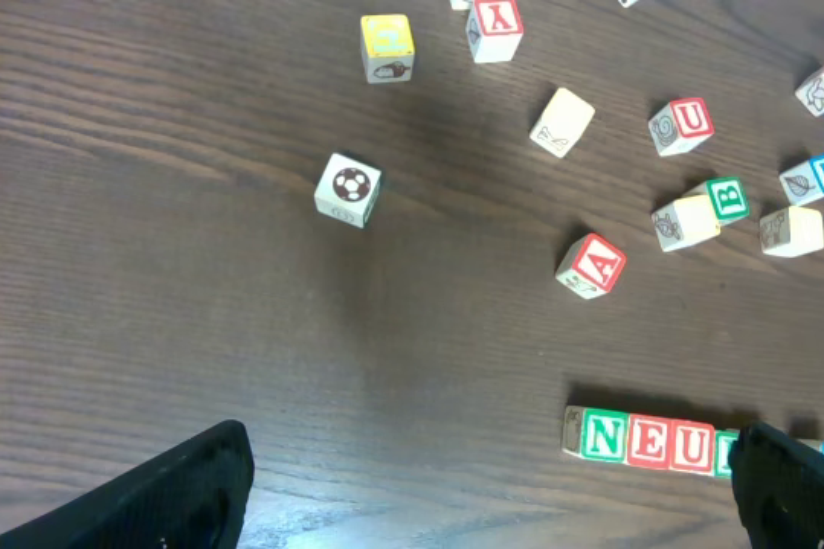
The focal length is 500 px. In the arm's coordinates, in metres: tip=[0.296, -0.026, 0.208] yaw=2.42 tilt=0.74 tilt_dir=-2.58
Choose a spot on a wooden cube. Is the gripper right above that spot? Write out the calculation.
Wooden cube: pixel (386, 35)
Where the gripper would land: (393, 413)
Offset right in the picture ~ -0.020 m
Offset up in the picture ~ 0.234 m
Picture right, in the arm's axes = (cos(yaw), sin(yaw)) = (cos(2.42), sin(2.42)) = (-0.751, 0.661)
Picture up, in the arm's axes = (-sin(yaw), cos(yaw)) = (-0.661, -0.751)
Move = offset right * picture right + offset up * picture up = -0.020 * (-0.751, 0.661) + 0.234 * (-0.661, -0.751) = (-0.140, -0.189) m
Target = tip + move = (0.296, -0.026) + (-0.140, -0.189) = (0.156, -0.215) m
Length of the move = sqrt((-0.140)**2 + (-0.189)**2) = 0.235 m
Lined up (within 0.02 m)? 0.235 >= 0.02, so no
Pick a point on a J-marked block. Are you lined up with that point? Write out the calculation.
J-marked block: pixel (347, 192)
Where the gripper would land: (393, 413)
Offset right in the picture ~ -0.037 m
Offset up in the picture ~ 0.125 m
Picture right, in the arm's axes = (cos(yaw), sin(yaw)) = (cos(2.42), sin(2.42)) = (-0.751, 0.661)
Picture up, in the arm's axes = (-sin(yaw), cos(yaw)) = (-0.661, -0.751)
Move = offset right * picture right + offset up * picture up = -0.037 * (-0.751, 0.661) + 0.125 * (-0.661, -0.751) = (-0.055, -0.118) m
Target = tip + move = (0.296, -0.026) + (-0.055, -0.118) = (0.241, -0.144) m
Length of the move = sqrt((-0.055)**2 + (-0.118)**2) = 0.130 m
Lined up (within 0.02 m)? 0.130 >= 0.02, so no
